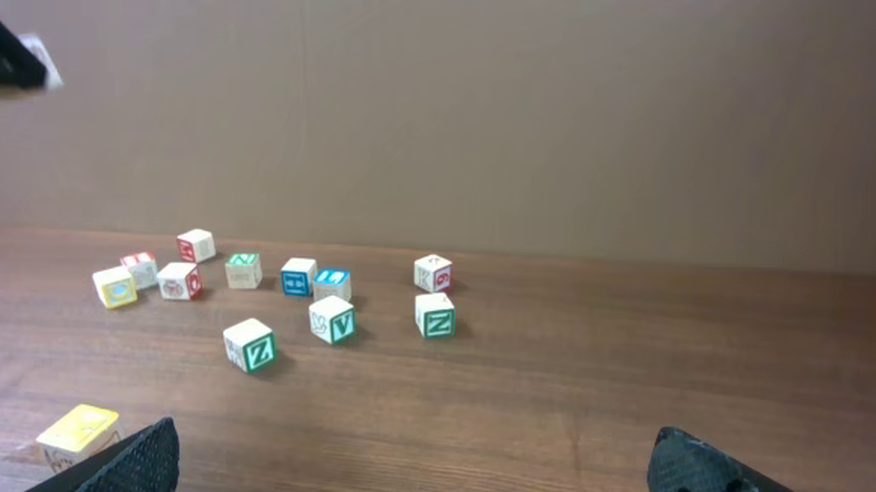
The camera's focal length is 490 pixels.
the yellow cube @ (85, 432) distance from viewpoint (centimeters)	27
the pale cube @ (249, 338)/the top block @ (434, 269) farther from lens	top block
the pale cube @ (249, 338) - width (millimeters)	42
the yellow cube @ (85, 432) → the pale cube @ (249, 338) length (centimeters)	14
